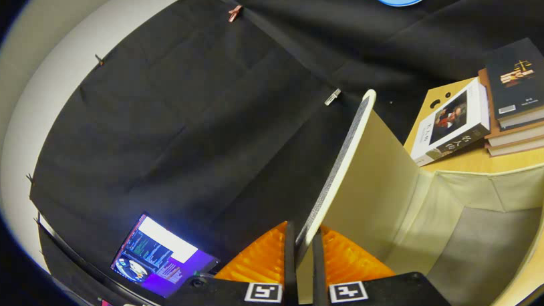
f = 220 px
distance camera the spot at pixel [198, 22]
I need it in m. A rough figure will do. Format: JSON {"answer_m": 0.94}
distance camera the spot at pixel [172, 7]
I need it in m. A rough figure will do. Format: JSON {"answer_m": 0.92}
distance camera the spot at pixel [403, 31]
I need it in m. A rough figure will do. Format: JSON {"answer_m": 0.56}
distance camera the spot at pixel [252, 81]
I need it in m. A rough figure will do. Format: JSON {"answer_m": 0.96}
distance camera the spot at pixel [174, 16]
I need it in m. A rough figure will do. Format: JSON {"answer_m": 0.92}
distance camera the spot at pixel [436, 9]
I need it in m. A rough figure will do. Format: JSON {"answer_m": 0.39}
